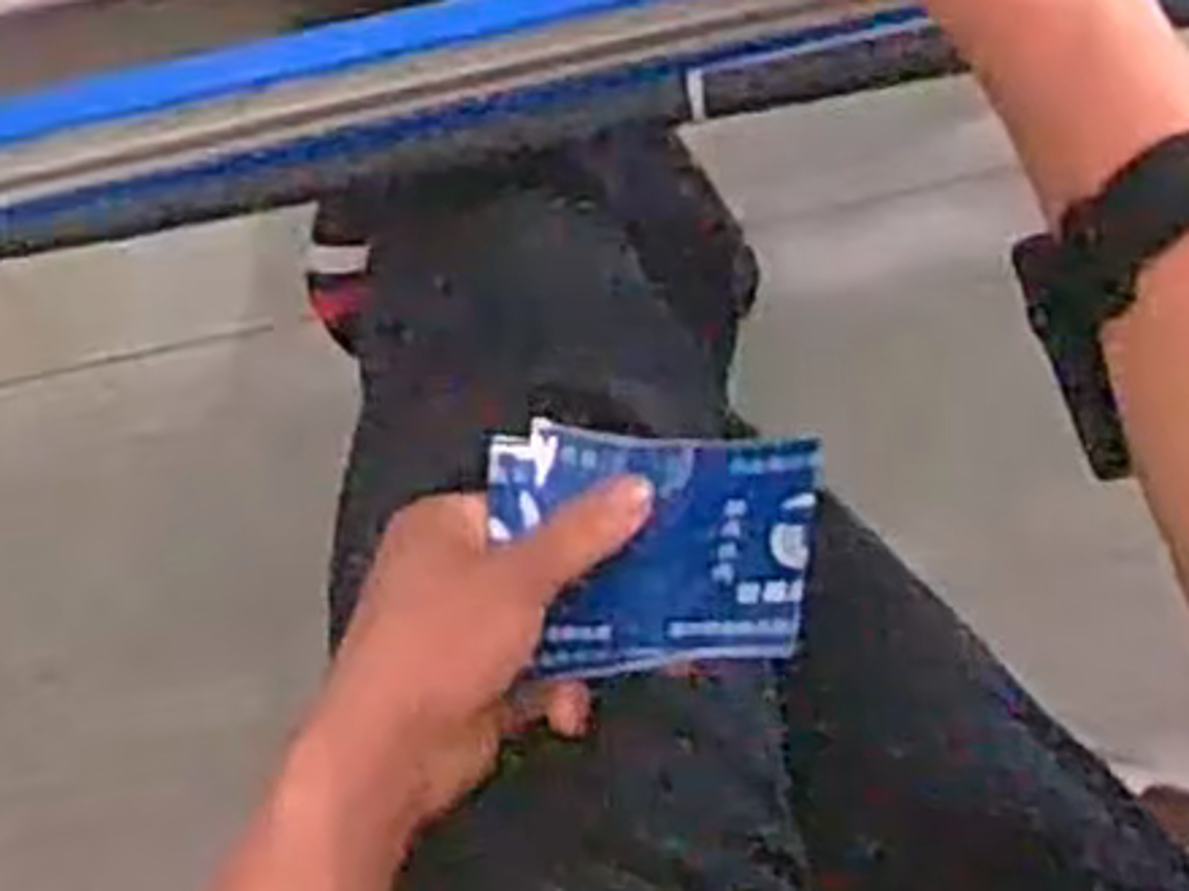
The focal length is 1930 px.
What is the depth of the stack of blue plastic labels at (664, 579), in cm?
60.7
